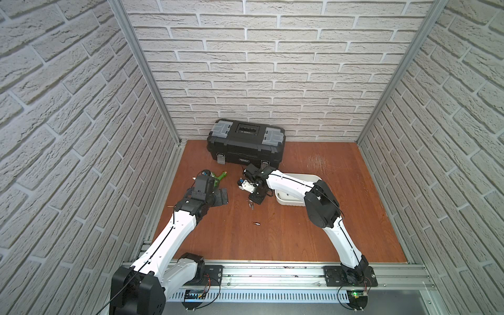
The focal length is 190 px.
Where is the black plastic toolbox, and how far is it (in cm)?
(237, 142), 98.5 cm
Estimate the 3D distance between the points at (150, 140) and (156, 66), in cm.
35.5
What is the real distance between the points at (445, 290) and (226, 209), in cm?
90.6
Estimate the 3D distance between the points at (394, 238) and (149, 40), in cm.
137.7
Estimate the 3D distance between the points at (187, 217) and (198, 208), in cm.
4.0
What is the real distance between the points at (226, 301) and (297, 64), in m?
1.036
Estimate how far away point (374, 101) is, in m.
1.039
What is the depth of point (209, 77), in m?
0.937
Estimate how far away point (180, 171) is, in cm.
109.3
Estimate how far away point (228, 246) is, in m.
0.829
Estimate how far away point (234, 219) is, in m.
0.901
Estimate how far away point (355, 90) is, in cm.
99.3
